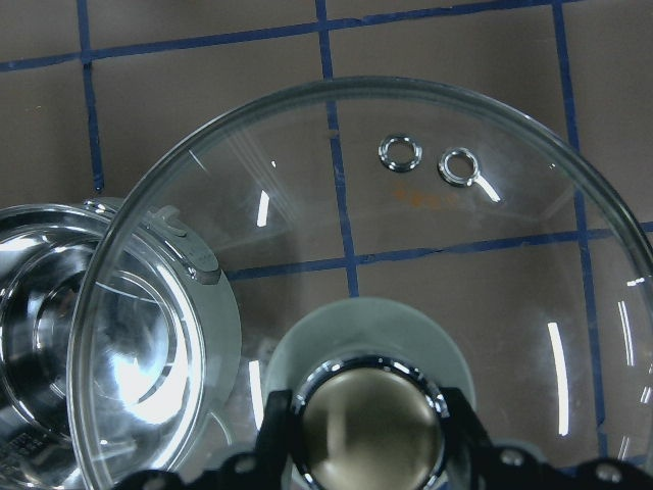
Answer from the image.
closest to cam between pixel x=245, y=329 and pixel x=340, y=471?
pixel x=340, y=471

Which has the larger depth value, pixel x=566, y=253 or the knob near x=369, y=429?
pixel x=566, y=253

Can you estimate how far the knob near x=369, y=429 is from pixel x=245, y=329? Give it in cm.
33.7

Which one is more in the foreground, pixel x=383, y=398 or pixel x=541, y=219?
pixel x=383, y=398

